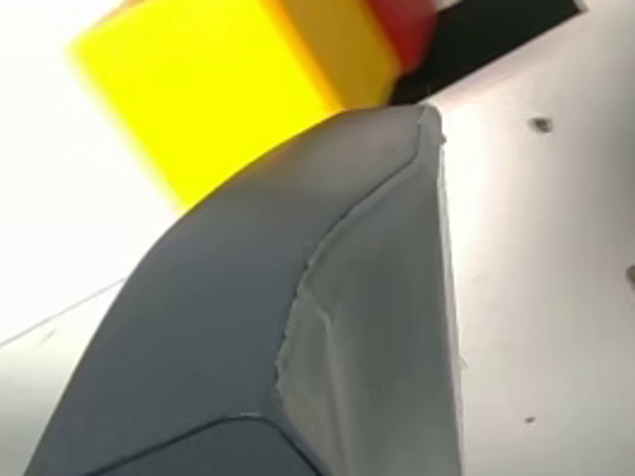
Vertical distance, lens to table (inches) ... 9
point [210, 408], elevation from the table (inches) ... 7
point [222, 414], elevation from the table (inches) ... 7
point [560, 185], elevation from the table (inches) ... 0
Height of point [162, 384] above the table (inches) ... 7
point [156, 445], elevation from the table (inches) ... 7
